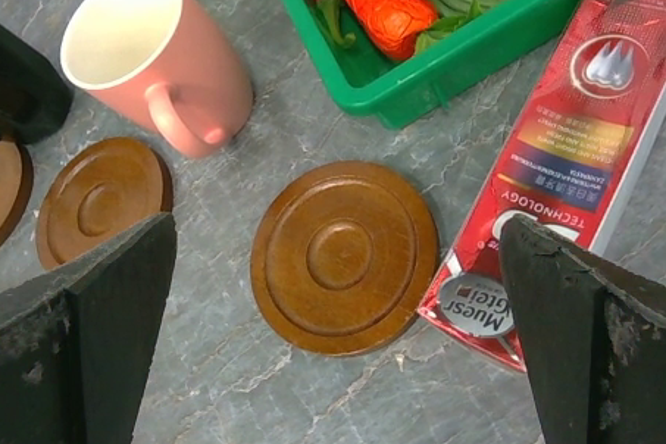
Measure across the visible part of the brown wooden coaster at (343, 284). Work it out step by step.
Actual size ≈ 10.9 cm
Edges: (301, 347), (385, 166)
Apparent size = √((385 - 301)² + (347 - 166)²) = 200 px
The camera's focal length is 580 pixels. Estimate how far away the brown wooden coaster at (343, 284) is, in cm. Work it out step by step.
Depth = focal length × actual size / apparent size = 580 × 10.9 / 200 = 31.6 cm
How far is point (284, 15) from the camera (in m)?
0.421
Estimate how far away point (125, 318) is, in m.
0.116
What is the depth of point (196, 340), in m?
0.341
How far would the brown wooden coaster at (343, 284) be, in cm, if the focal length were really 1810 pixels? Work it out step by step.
Depth = focal length × actual size / apparent size = 1810 × 10.9 / 200 = 98.6 cm
